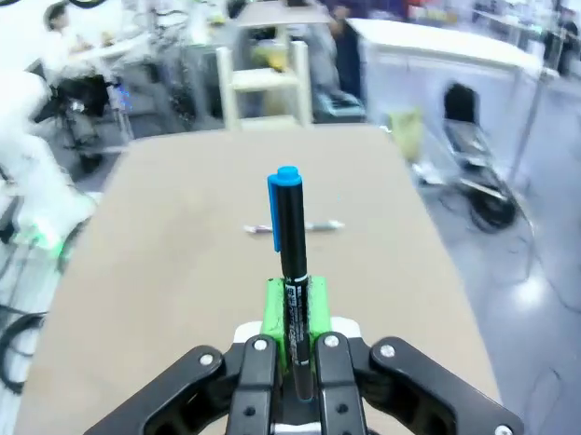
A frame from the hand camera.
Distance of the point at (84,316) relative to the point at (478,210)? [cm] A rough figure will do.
About 199 centimeters, straight-line.
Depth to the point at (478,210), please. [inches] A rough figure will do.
It's 71 inches away.
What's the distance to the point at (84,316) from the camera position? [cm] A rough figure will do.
39 centimeters.
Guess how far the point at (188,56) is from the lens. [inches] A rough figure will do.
About 82 inches from the camera.
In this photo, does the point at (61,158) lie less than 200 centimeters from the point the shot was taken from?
No
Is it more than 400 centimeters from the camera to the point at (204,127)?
No
